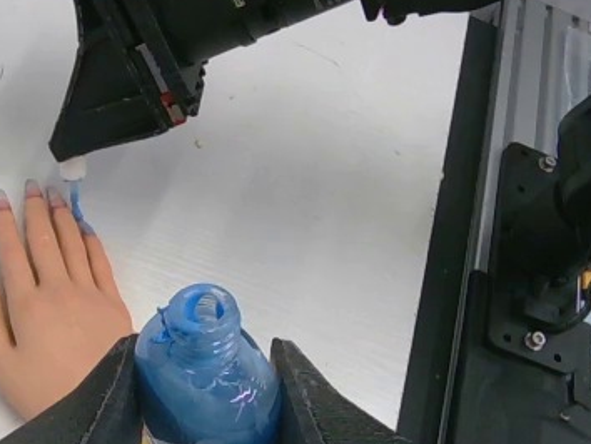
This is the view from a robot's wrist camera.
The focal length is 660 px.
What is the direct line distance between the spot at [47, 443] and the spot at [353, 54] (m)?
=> I get 0.548 metres.
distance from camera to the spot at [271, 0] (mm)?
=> Approximately 333 millimetres.
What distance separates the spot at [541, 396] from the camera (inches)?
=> Close to 18.5 inches.
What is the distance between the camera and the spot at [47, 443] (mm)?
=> Approximately 81 millimetres.
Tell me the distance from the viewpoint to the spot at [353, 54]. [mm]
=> Close to 594 millimetres.
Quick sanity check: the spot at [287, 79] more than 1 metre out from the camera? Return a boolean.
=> false
